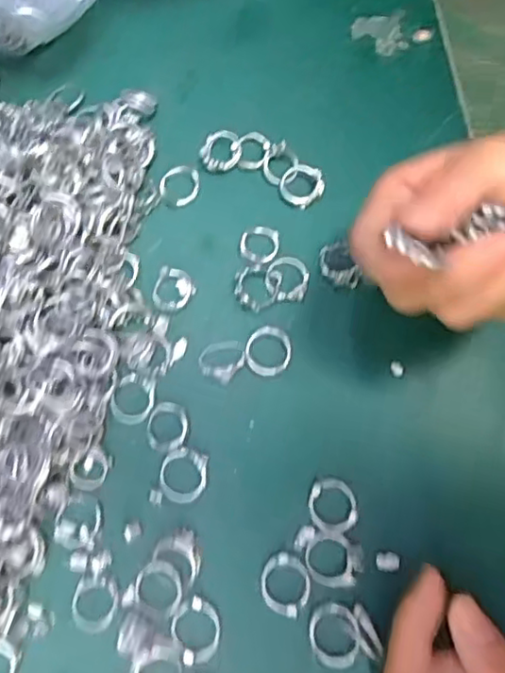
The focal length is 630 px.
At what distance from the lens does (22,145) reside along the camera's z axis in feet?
1.044

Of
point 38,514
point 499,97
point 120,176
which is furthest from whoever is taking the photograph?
point 499,97

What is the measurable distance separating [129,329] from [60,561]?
0.107 m

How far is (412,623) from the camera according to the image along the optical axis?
0.244m

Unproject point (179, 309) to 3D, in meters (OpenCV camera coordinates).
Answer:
(-0.037, -0.015, 0.318)

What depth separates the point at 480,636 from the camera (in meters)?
0.229

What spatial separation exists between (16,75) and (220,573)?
0.980 feet

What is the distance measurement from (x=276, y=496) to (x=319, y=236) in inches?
5.03

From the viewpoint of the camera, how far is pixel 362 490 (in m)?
0.299

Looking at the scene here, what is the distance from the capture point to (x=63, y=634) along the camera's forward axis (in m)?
0.286

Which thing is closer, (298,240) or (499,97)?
(298,240)

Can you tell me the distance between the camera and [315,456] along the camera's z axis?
302 mm

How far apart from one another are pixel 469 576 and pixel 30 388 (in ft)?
0.658

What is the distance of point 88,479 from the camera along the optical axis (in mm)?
299

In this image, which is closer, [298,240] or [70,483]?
[70,483]

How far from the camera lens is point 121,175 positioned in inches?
12.34

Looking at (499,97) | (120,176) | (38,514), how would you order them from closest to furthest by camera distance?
(38,514) → (120,176) → (499,97)

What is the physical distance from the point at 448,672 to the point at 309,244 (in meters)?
0.184

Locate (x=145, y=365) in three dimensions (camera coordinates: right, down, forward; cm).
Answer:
(-5.3, 1.2, 30.9)

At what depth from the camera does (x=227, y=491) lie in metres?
0.298

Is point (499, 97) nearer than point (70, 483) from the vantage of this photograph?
No

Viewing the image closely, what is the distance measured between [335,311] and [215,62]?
0.565 ft

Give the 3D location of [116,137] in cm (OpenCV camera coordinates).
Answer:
(-7.3, -10.7, 31.9)
